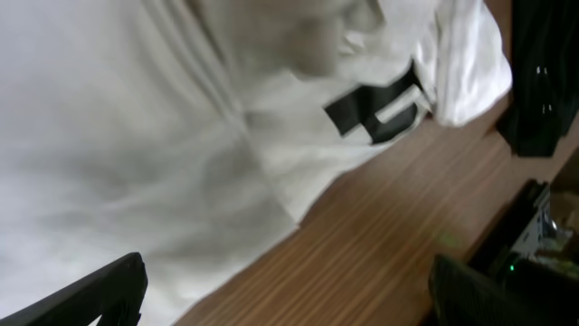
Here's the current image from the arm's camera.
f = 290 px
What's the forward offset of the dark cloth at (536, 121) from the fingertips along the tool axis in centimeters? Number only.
23.9
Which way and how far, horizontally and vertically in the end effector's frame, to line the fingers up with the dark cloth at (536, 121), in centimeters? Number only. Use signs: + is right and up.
27.2, -2.8
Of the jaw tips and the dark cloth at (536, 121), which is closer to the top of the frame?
the dark cloth at (536, 121)
